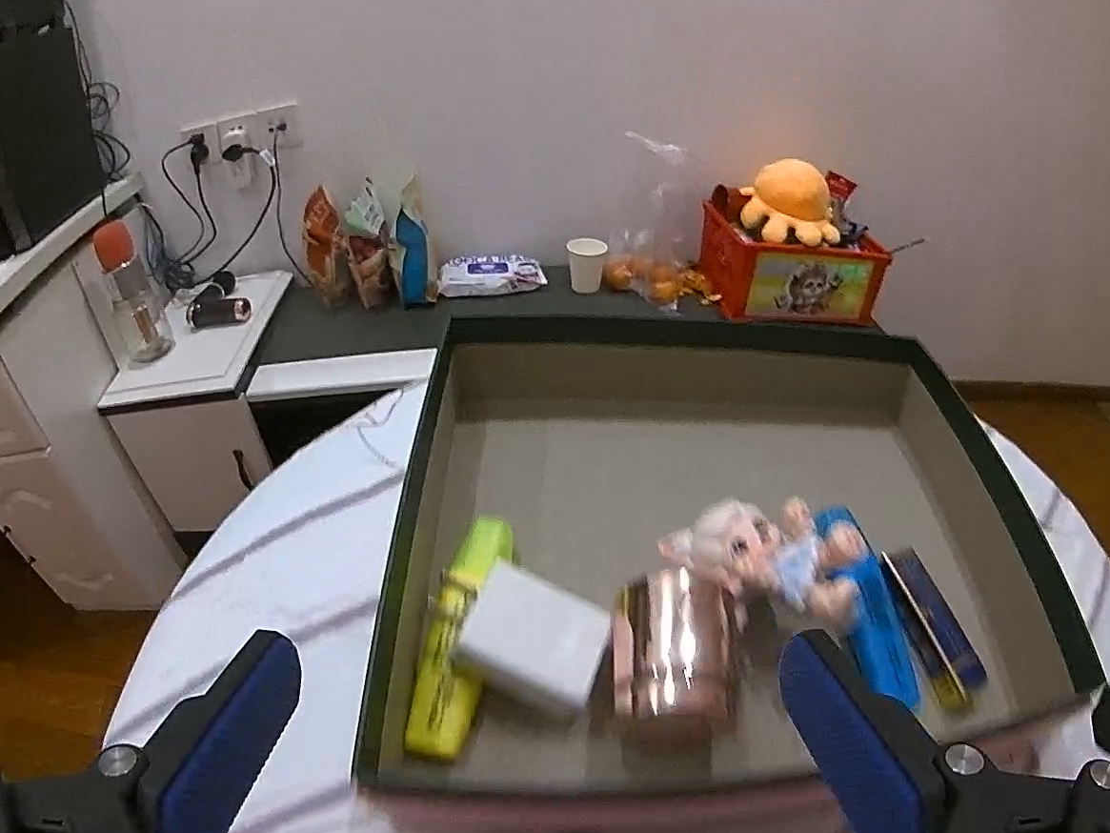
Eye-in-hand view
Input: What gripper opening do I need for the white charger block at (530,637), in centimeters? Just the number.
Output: 4.9
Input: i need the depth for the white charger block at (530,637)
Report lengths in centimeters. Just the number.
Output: 19.9
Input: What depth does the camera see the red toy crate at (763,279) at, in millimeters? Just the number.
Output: 943
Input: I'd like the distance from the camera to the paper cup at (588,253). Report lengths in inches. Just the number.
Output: 40.0
